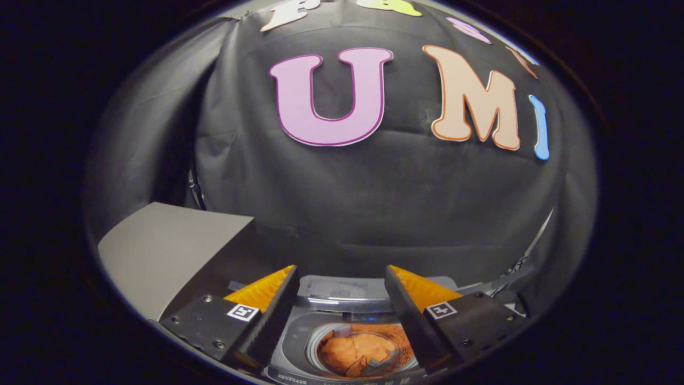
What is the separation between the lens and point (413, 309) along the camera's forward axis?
0.076 m

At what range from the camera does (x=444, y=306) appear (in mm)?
65

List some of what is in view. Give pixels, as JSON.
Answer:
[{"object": "washing machine", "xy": [342, 342]}]

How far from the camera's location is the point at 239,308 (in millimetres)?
63

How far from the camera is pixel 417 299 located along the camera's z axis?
0.287ft

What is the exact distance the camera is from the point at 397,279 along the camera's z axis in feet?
0.391
